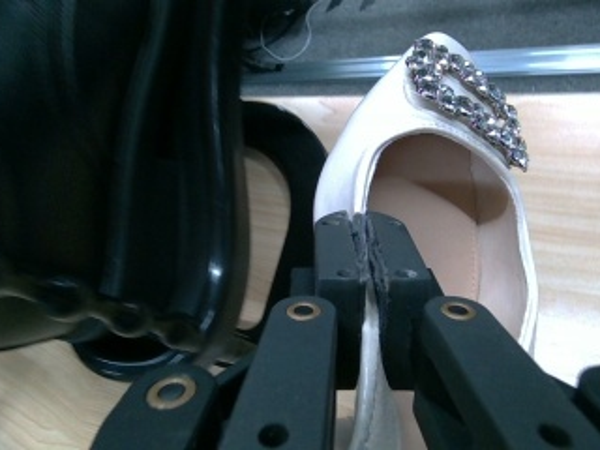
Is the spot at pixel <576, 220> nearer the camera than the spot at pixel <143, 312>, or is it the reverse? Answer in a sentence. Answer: The spot at pixel <143, 312> is nearer.
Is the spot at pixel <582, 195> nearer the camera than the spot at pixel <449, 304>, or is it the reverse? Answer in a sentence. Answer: The spot at pixel <449, 304> is nearer.
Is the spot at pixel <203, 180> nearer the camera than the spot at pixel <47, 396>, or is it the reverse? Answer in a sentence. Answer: The spot at pixel <203, 180> is nearer.
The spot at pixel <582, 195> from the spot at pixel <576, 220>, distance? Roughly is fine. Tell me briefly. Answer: Roughly 2 cm.
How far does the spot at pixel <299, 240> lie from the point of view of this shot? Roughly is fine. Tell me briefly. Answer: Close to 31 cm.
